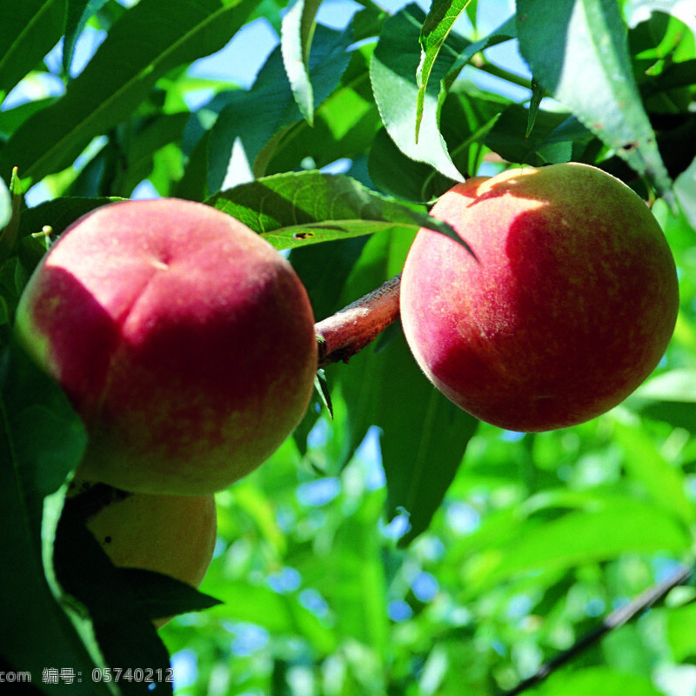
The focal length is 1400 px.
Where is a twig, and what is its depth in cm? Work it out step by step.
Pixel: (358, 324)
Edge pixels: (319, 356), (400, 277)
Apparent span = √((400 - 319)² + (356 - 277)²) = 113 px
Physical span ≈ 3.1 cm
Distance from the camera = focal length · physical span / apparent span = 1400 · 3.1 / 113 = 38.4 cm
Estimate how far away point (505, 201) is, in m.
0.373
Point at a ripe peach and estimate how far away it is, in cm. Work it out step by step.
Pixel: (172, 344)
Edge pixels: (80, 218), (257, 465)
Apparent span = √((257 - 80)² + (465 - 218)²) = 304 px
Physical span ≈ 6.6 cm
Distance from the camera = focal length · physical span / apparent span = 1400 · 6.6 / 304 = 30.4 cm
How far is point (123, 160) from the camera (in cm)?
53.4
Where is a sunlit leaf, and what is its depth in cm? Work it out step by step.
Pixel: (316, 209)
Edge pixels: (207, 200), (447, 225)
Apparent span = √((447 - 207)² + (225 - 200)²) = 241 px
Physical span ≈ 5.7 cm
Distance from the camera = focal length · physical span / apparent span = 1400 · 5.7 / 241 = 33.1 cm
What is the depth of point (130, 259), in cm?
30.7
